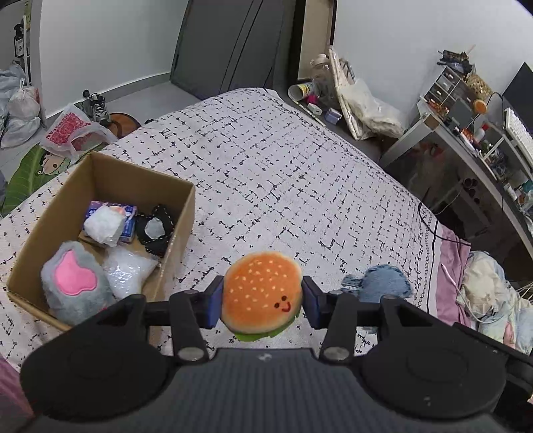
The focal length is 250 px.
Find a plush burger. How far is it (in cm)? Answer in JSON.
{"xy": [261, 296], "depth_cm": 12.3}
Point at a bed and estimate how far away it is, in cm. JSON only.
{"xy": [283, 173], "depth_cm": 49.1}
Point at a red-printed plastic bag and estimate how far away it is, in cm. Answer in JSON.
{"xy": [68, 133], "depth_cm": 76.8}
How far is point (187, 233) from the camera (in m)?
0.301
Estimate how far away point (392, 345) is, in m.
0.058
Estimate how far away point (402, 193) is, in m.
0.594
